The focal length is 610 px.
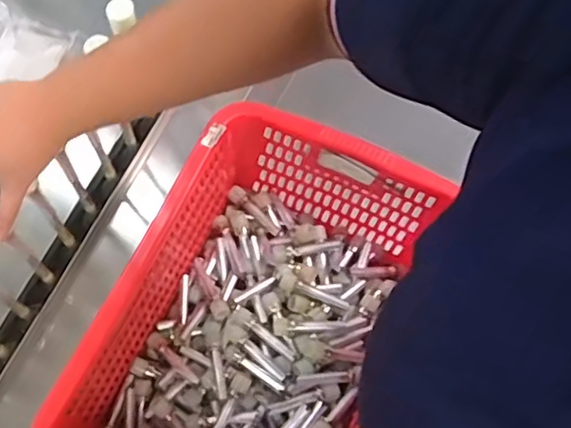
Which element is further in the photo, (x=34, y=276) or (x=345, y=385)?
(x=345, y=385)

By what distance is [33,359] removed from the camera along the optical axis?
0.738 m

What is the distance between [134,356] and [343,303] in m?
0.278

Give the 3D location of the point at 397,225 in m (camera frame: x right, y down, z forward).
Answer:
(0.146, 0.017, 0.843)

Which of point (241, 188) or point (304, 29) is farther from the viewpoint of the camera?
point (241, 188)

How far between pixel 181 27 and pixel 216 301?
1.337ft

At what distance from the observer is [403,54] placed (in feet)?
1.324

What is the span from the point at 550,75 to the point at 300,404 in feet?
1.780

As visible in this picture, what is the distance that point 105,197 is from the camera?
752 mm

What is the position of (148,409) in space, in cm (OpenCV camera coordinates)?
(-17.3, 24.9, 73.8)

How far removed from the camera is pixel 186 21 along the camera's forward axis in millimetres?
467

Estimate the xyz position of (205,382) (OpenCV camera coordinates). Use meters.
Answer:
(-0.101, 0.214, 0.750)

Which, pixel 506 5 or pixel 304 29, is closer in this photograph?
pixel 506 5

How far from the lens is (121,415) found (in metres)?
0.735

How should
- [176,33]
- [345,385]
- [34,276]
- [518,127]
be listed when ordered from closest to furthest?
[518,127], [176,33], [34,276], [345,385]

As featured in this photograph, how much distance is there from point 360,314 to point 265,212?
192 mm

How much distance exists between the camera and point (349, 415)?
0.740 metres

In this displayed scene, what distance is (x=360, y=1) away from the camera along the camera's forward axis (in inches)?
15.60

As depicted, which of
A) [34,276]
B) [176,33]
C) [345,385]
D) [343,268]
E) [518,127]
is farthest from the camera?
[343,268]

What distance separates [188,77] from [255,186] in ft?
1.359

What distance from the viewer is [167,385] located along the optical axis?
0.761m

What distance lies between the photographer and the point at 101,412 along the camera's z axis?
71.2cm

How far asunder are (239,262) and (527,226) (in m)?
0.556
